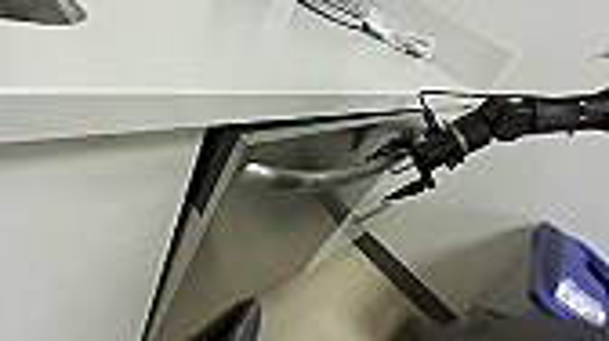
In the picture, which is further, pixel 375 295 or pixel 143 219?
pixel 375 295

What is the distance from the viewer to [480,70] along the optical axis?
1.145 metres

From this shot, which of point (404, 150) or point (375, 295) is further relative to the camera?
point (375, 295)

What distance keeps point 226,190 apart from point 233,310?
346 mm

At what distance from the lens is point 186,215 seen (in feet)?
1.538

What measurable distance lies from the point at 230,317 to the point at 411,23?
1.376m

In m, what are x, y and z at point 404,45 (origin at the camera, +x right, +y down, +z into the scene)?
(0.338, -0.426, 1.116)

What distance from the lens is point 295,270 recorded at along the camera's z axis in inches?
43.92

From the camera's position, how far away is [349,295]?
4.389ft

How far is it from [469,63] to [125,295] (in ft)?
4.007

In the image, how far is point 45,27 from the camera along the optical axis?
0.280 m

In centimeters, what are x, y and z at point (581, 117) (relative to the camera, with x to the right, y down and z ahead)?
(49.5, -9.4, 58.7)

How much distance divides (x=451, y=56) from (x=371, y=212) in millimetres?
642

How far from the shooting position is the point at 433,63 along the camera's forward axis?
123.0cm

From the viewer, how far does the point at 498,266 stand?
47.53 inches

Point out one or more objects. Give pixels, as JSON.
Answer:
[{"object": "curved horizontal bar handle", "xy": [309, 175]}, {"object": "brushed stainless-steel dishwasher door", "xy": [273, 273]}]

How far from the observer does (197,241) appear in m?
0.493

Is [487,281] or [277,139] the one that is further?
[487,281]
